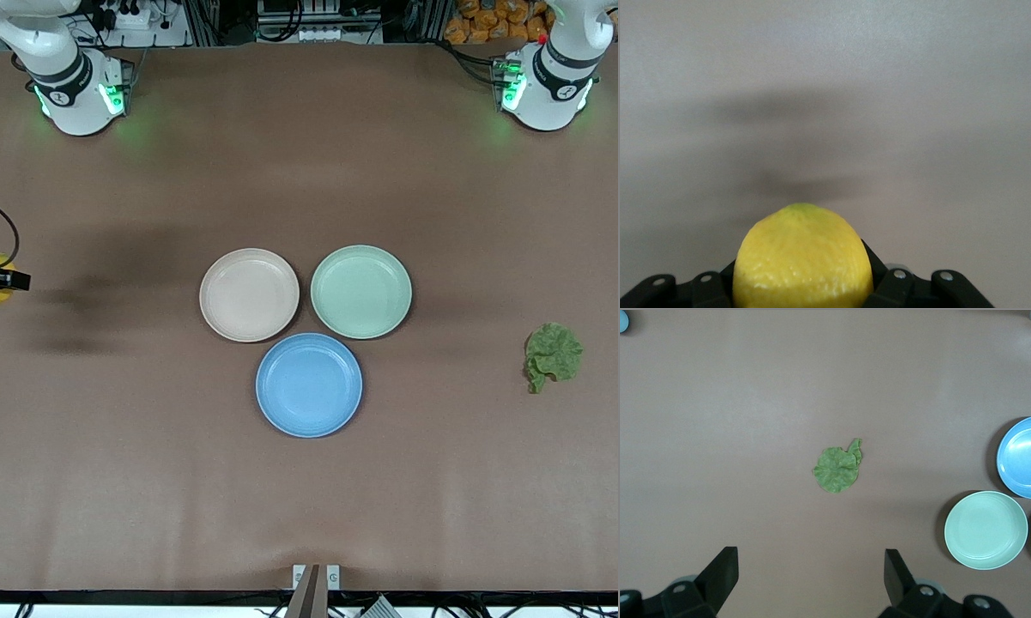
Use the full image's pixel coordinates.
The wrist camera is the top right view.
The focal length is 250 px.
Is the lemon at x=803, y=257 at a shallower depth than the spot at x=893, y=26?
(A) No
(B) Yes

(B)

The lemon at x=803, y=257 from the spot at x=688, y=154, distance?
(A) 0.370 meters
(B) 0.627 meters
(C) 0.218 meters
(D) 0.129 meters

(C)

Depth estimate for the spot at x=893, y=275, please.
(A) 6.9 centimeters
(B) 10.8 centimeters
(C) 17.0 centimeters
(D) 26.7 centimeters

(B)

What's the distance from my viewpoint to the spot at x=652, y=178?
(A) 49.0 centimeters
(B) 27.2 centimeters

(B)

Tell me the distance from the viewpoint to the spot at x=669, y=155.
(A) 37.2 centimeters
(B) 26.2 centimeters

(B)

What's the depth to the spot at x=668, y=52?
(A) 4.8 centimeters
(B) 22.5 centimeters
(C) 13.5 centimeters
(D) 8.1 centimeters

(B)

